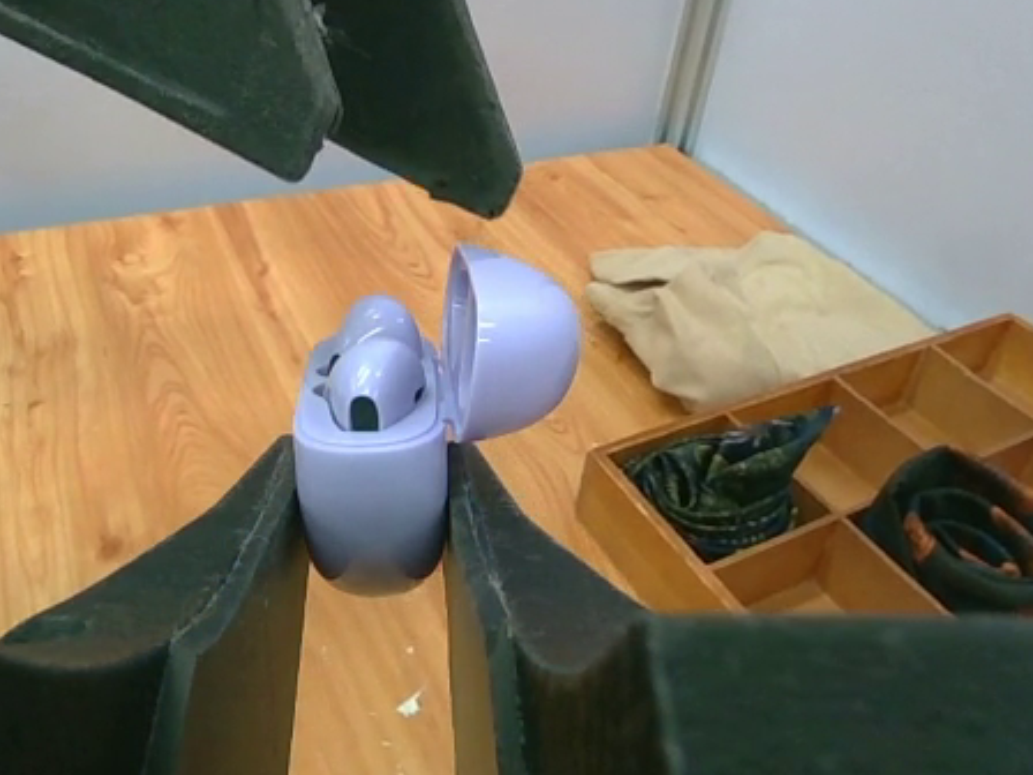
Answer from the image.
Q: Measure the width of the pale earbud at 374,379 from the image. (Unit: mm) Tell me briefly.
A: Probably around 13 millimeters.
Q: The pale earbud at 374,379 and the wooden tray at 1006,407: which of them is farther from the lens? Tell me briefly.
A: I'd go with the wooden tray.
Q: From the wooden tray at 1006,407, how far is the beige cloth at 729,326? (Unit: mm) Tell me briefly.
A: Just about 162 millimeters.
